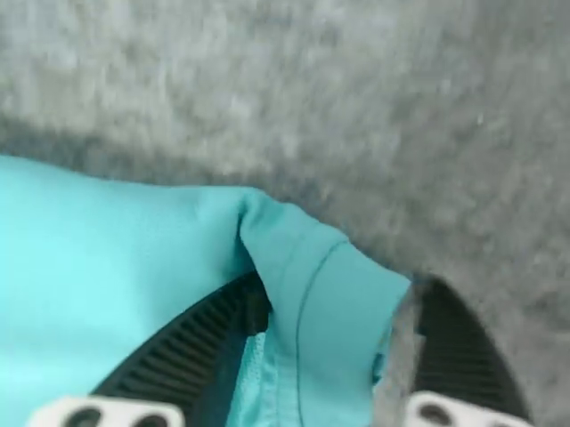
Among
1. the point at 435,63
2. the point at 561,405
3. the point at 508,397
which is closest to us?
the point at 508,397

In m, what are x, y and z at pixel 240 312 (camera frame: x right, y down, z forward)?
(-0.011, 0.028, 0.111)

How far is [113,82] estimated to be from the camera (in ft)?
0.38

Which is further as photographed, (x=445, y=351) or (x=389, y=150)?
(x=389, y=150)

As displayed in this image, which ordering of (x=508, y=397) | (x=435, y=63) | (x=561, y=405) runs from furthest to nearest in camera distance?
1. (x=561, y=405)
2. (x=435, y=63)
3. (x=508, y=397)

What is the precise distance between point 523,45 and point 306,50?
5.8 centimetres

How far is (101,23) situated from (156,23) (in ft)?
0.05

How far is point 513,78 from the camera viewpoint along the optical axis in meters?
0.11

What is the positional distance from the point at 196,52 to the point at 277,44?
23 millimetres

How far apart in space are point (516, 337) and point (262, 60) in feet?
0.39

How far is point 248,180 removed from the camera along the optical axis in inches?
4.84

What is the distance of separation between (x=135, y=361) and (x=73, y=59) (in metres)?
0.08

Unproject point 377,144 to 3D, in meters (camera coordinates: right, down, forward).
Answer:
(0.028, -0.019, 0.118)

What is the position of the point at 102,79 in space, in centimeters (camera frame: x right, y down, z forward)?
(-5.1, -3.7, 11.6)

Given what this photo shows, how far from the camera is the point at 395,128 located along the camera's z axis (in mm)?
116

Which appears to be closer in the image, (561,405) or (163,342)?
(163,342)

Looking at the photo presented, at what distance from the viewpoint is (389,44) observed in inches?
4.31

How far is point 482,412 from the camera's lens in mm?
74

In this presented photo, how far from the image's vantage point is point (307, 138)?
0.12 meters

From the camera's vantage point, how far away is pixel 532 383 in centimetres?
13.9

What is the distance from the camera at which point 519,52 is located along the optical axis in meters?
0.11

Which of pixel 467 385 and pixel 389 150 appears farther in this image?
pixel 389 150

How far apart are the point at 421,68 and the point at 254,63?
4.6 cm
